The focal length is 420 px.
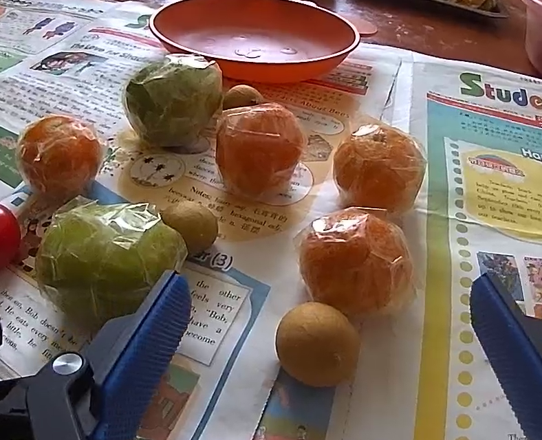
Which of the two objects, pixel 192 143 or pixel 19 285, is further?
pixel 192 143

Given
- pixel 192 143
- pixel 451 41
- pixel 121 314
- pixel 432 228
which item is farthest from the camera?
pixel 451 41

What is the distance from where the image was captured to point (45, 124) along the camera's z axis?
17.4cm

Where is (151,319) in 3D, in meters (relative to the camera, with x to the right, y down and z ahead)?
(-0.029, 0.024, 0.098)

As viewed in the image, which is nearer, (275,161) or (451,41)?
(275,161)

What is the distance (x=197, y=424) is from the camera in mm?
122

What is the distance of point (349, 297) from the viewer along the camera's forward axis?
13.4cm

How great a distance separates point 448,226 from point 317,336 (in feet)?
0.32

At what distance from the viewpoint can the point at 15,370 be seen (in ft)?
0.41

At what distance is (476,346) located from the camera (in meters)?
0.14

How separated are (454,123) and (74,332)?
0.24 m

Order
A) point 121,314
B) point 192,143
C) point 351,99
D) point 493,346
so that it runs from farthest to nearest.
point 351,99, point 192,143, point 121,314, point 493,346

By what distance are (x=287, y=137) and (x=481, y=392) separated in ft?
0.42

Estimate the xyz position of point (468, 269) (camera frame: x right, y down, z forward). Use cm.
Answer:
(8.4, 2.3, 16.6)

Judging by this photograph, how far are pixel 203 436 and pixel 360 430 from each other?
49mm

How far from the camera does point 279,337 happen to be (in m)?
0.13

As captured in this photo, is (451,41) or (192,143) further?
(451,41)

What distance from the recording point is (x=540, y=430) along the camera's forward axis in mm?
64

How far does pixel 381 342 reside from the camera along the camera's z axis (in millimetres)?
144

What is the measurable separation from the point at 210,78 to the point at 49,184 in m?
0.09

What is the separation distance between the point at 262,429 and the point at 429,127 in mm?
198

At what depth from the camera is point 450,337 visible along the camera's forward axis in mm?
144

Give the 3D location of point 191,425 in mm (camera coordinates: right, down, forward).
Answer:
(-27, 65, 121)
